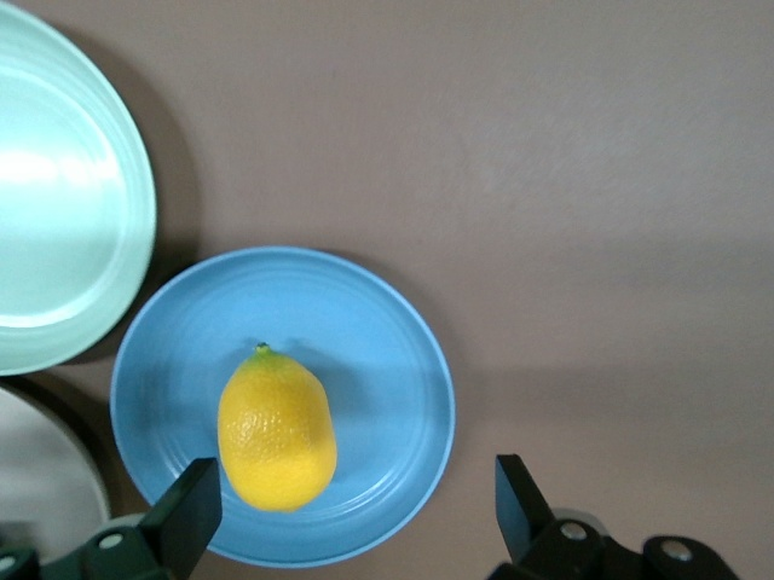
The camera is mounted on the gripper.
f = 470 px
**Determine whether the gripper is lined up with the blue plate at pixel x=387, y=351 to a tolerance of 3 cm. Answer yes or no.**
yes

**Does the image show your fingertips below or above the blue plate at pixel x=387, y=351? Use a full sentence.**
In the image, the fingertips are below the blue plate at pixel x=387, y=351.

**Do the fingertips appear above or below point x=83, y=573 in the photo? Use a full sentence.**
The fingertips appear above point x=83, y=573 in the photo.

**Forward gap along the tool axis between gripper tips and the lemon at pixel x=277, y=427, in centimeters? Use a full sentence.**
The gripper's remaining advance to be level with the lemon at pixel x=277, y=427 is 6.6 cm.

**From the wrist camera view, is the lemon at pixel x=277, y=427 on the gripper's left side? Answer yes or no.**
yes

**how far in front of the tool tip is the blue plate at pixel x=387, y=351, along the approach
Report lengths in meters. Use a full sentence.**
The forward distance from the fingertips along the gripper's pointing direction to the blue plate at pixel x=387, y=351 is 0.112 m.

